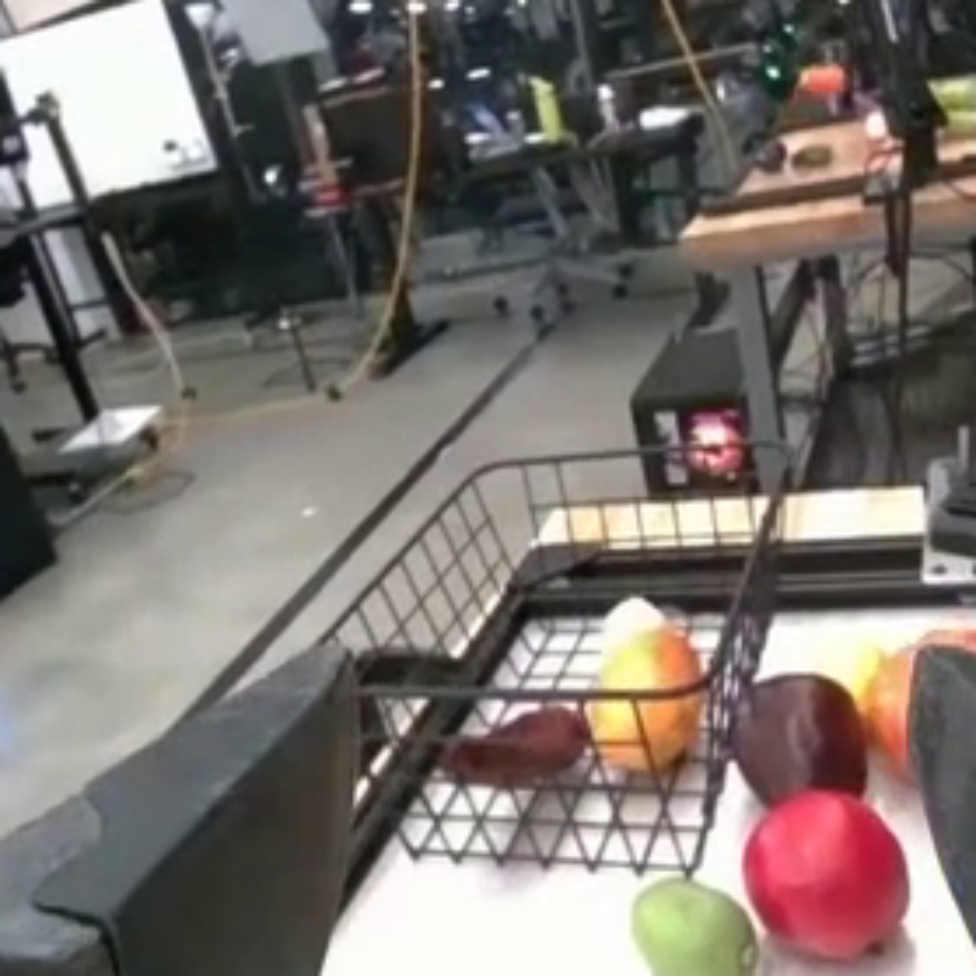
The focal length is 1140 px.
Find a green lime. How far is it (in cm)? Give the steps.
Location: (694, 921)
Opposite edges: (634, 937), (757, 937)
Apparent size = 757 − 634 = 123 px
True size ≈ 5.2 cm
Distance = focal length × true size / apparent size = 1140 × 5.2 / 123 = 48.2 cm
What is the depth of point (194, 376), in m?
4.988
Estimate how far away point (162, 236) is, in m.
4.912
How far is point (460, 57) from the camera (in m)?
4.296
